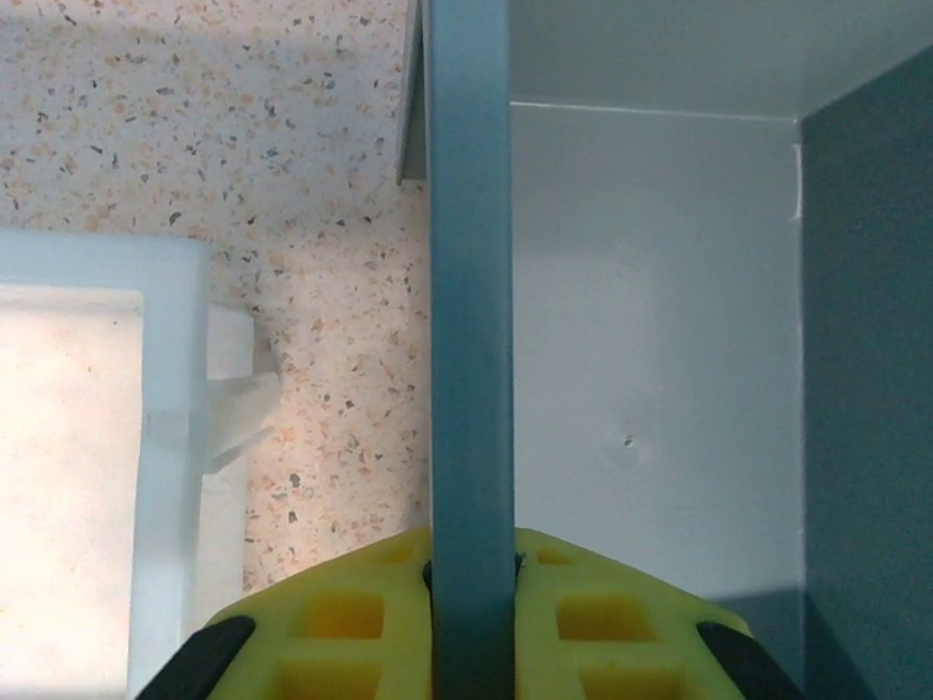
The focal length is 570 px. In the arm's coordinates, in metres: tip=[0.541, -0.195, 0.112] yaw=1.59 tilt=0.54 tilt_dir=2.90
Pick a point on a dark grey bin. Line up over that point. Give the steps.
Dark grey bin: at (656, 365)
Where the gripper would land: (474, 557)
Error right in the picture ≈ 0.073 m
Error up in the picture ≈ 0.033 m
Picture right, in the arm's axes = (cos(yaw), sin(yaw)) = (cos(1.59), sin(1.59)) = (-0.019, 1.000)
Picture up, in the arm's axes = (-sin(yaw), cos(yaw)) = (-1.000, -0.019)
Move = error right × picture right + error up × picture up = 0.073 × (-0.019, 1.000) + 0.033 × (-1.000, -0.019) = (-0.034, 0.072) m
New position = tip + move = (0.541, -0.195) + (-0.034, 0.072) = (0.507, -0.123) m
Length of the move = √((-0.034)² + 0.072²) = 0.080 m
Lined up before moving (within 0.02 m)? 0.080 ≥ 0.02, so no
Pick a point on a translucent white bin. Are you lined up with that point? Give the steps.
Translucent white bin: at (88, 438)
Where the gripper would land: (474, 557)
Error right in the picture ≈ -0.107 m
Error up in the picture ≈ 0.010 m
Picture right, in the arm's axes = (cos(yaw), sin(yaw)) = (cos(1.59), sin(1.59)) = (-0.019, 1.000)
Picture up, in the arm's axes = (-sin(yaw), cos(yaw)) = (-1.000, -0.019)
Move = error right × picture right + error up × picture up = -0.107 × (-0.019, 1.000) + 0.010 × (-1.000, -0.019) = (-0.008, -0.107) m
New position = tip + move = (0.541, -0.195) + (-0.008, -0.107) = (0.533, -0.302) m
Length of the move = √((-0.008)² + (-0.107)²) = 0.107 m
Lined up (within 0.02 m)? 0.107 ≥ 0.02, so no
